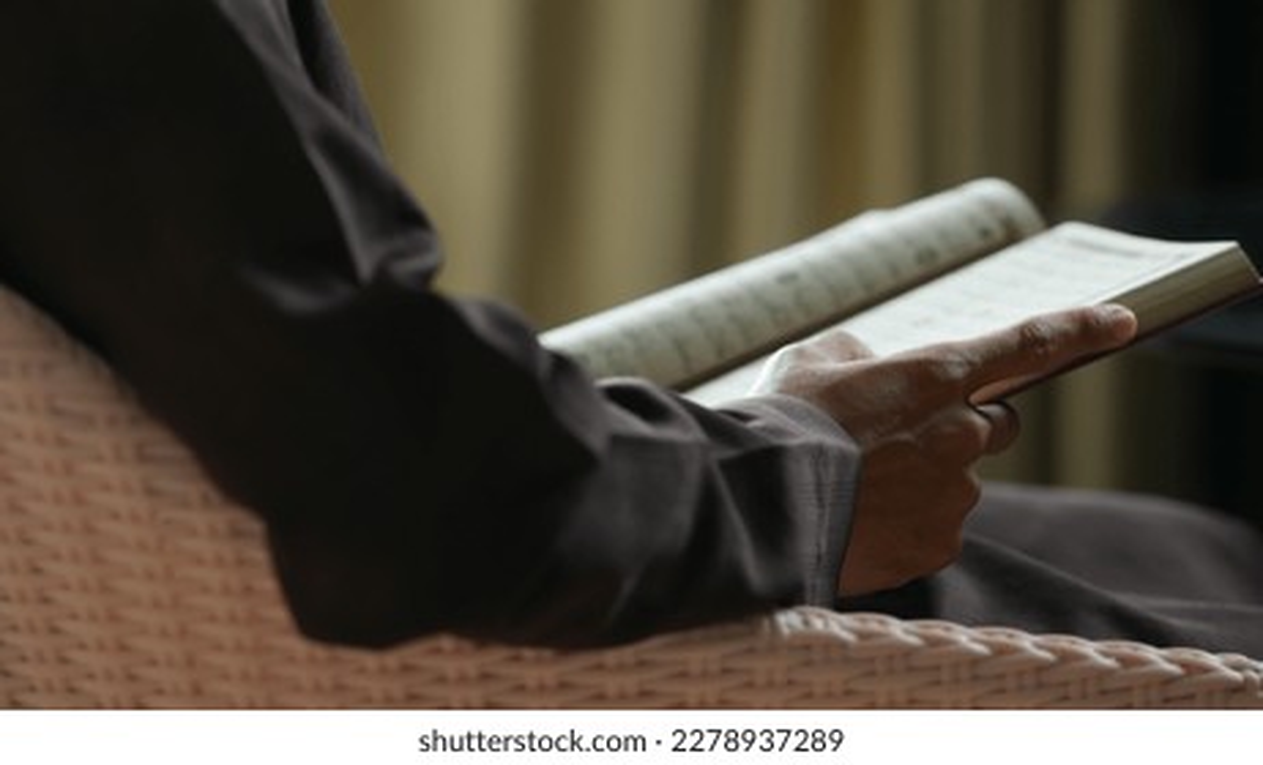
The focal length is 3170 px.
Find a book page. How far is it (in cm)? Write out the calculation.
Location: (1040, 290)
Edge pixels: (690, 394), (1242, 252)
Apparent size = sqrt((1242 - 690)^2 + (394 - 252)^2) = 570 px
Physical size: about 22.5 cm
Distance = focal length * physical size / apparent size = 3170 * 22.5 / 570 = 125.1 cm
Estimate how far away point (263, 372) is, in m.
0.95
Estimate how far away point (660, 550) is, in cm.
98.0
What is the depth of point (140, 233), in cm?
94.2
